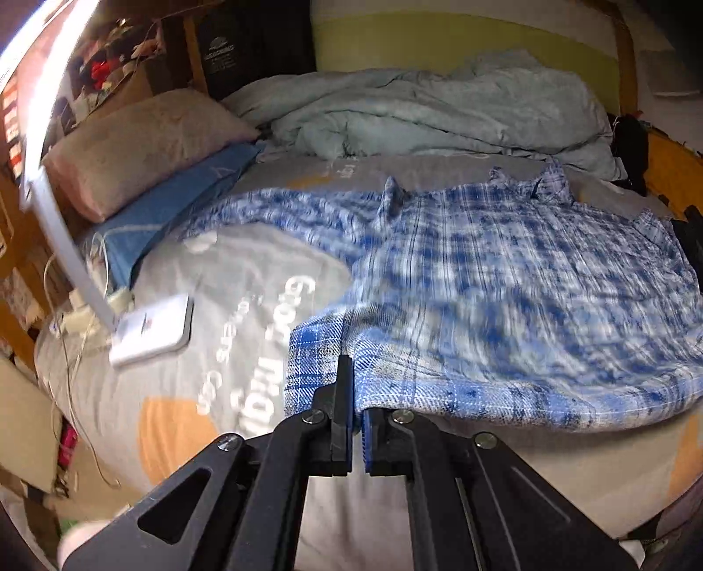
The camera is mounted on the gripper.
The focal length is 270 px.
Operator: Is the camera closer to the pale blue duvet at 440,110 than to point 204,276? (Y/N)
Robot: N.
Operator: What's the distance to the grey bedsheet at 220,307 from the camera position? [centimetres]
Robot: 28.9 centimeters.
Operator: In this picture, how far from the camera is point 117,313? [centimetres]
Robot: 30.2 centimeters.
